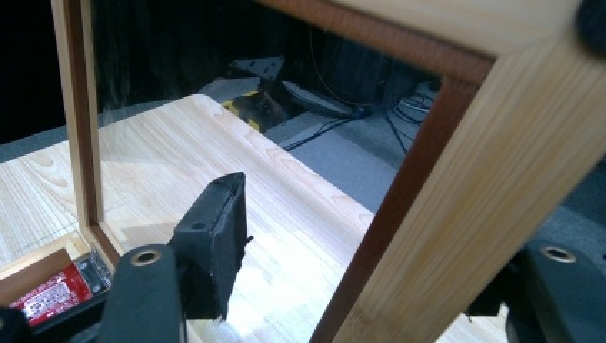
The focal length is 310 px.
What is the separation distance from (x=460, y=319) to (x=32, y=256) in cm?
36.5

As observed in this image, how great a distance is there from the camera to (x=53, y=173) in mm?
381

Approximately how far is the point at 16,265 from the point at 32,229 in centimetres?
12.9

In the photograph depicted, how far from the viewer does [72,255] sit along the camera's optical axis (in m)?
0.230

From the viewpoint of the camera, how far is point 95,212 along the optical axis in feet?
0.763

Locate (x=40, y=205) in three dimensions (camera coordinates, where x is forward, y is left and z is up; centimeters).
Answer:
(34.6, 29.4, -3.8)

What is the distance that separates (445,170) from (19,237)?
1.355 ft

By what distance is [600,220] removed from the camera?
128.8cm

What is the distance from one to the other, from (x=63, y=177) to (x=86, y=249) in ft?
0.655

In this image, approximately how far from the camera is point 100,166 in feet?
0.700

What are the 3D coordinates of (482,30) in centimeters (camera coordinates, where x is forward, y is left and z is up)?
(6.6, -3.9, 3.0)

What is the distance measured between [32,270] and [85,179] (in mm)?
81

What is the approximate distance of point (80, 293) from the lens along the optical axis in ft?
0.737

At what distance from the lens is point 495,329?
0.952 ft

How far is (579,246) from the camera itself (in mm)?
1185

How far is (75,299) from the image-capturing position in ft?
0.726

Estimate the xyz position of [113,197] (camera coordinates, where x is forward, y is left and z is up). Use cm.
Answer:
(22.5, 13.8, -1.9)
